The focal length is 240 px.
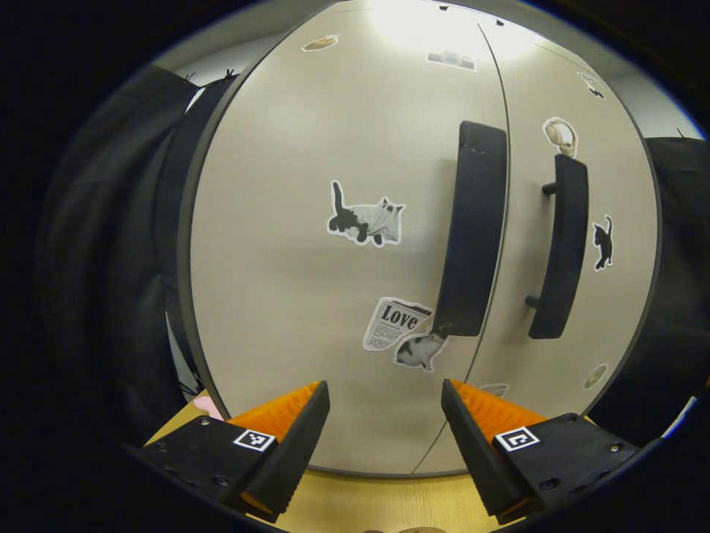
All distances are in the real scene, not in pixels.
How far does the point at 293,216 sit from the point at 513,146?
20.8cm

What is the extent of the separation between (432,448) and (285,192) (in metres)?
0.419

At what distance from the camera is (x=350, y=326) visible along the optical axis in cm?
20.3

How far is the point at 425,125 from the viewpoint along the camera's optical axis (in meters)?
0.158

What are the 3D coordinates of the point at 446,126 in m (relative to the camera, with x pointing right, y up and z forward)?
(0.072, 0.136, 0.156)

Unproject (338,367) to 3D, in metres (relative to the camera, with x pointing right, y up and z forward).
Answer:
(-0.019, -0.113, 0.215)

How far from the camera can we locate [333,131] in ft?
0.553

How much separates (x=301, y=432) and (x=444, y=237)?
7.04 inches

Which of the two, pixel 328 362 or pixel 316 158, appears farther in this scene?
pixel 328 362

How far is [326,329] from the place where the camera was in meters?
0.206

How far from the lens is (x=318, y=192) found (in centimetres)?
18.1

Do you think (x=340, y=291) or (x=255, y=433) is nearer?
(x=255, y=433)

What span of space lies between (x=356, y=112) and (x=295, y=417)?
0.806ft

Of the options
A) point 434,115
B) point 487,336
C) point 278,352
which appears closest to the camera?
point 434,115

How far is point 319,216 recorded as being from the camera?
185mm

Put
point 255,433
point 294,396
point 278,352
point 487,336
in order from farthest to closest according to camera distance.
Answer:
1. point 278,352
2. point 487,336
3. point 294,396
4. point 255,433

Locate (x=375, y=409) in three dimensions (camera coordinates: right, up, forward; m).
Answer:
(0.018, -0.187, 0.225)

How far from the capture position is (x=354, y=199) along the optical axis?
0.588ft

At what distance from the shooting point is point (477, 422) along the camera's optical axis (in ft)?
0.245

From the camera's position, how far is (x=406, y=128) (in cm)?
16.1

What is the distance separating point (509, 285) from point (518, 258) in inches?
1.14

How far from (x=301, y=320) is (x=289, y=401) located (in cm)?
10.3

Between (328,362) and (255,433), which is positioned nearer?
(255,433)
